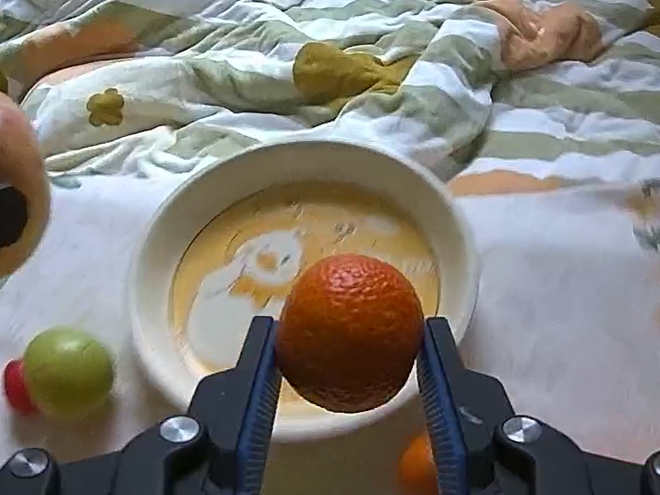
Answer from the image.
Width across the small orange mandarin @ (349, 331), please. -> Around 3.2 centimetres, I'd say.
Which of the bowl @ (179, 244) and the small orange mandarin @ (349, 331) is the camera farther from? -> Looks like the bowl.
Distance between the small orange mandarin @ (349, 331) and the floral cloth @ (594, 302) please -> Around 23.6 centimetres.
what's the real distance the bowl @ (179, 244) to the small orange fruit @ (418, 464) -> 20.0 centimetres or so.
